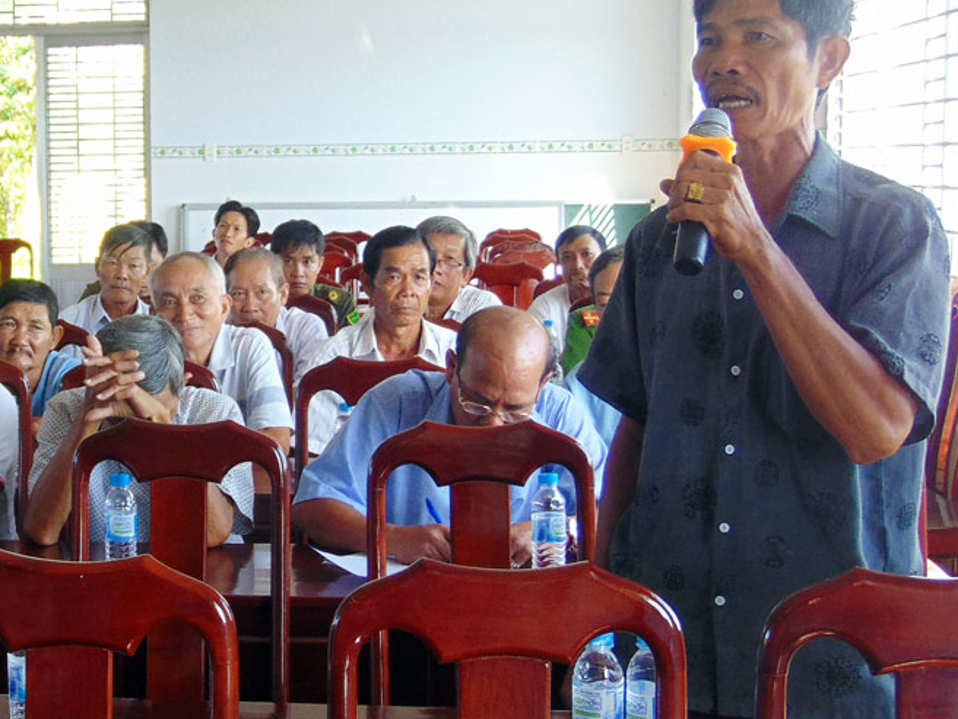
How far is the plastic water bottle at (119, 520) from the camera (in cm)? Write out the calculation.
Opposite edges: (121, 471), (121, 559)
True span: about 16.7 cm
Span in the image = 559 - 471 = 88 px
Focal length: about 1270 px
Distance = focal length * true span / span in the image = 1270 * 16.7 / 88 = 241.0 cm
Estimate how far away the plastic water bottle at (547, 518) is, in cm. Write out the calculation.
Opposite edges: (548, 467), (549, 568)
True span: about 18.1 cm
Span in the image = sqrt((549 - 548)^2 + (568 - 467)^2) = 101 px
Distance = focal length * true span / span in the image = 1270 * 18.1 / 101 = 227.6 cm
